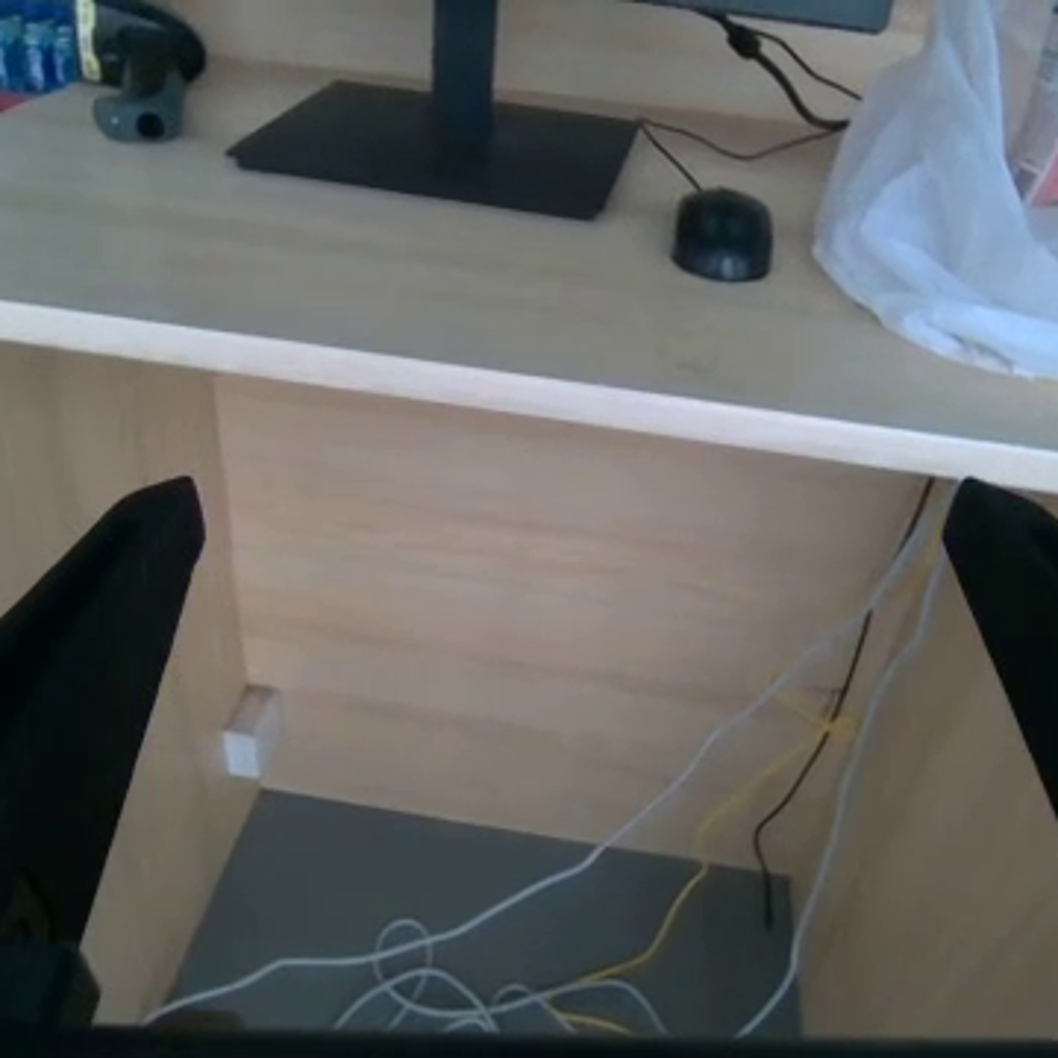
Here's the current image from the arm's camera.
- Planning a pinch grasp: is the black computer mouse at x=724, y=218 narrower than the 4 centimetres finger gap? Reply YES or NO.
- NO
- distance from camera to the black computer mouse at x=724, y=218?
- 51.0 centimetres
